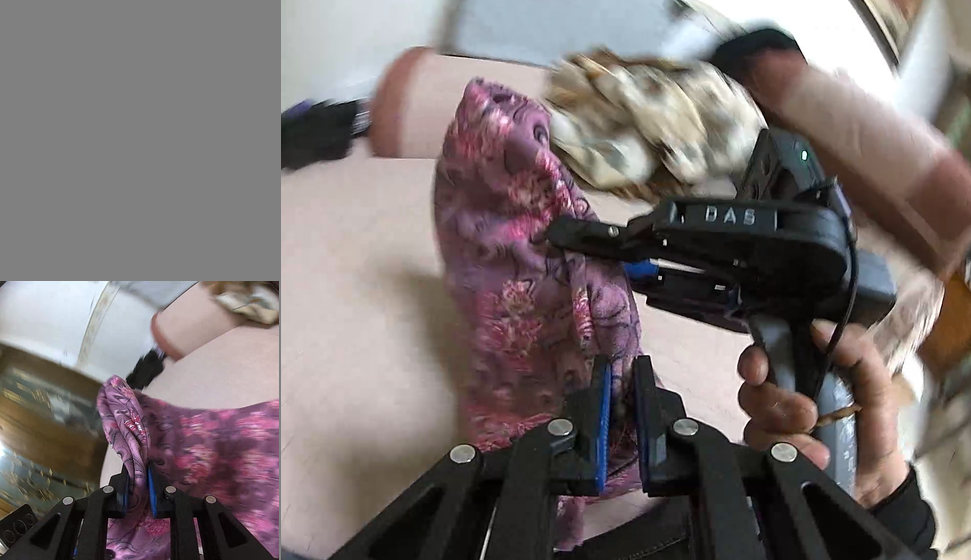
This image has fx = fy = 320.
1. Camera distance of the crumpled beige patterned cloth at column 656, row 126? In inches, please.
~25.7 in.
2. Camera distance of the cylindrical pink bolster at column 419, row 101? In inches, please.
~20.8 in.
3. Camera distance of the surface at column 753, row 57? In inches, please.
~33.1 in.
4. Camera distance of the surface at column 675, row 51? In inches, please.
~36.8 in.
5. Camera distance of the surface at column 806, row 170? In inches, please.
~5.1 in.
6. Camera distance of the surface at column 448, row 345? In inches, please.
~13.1 in.
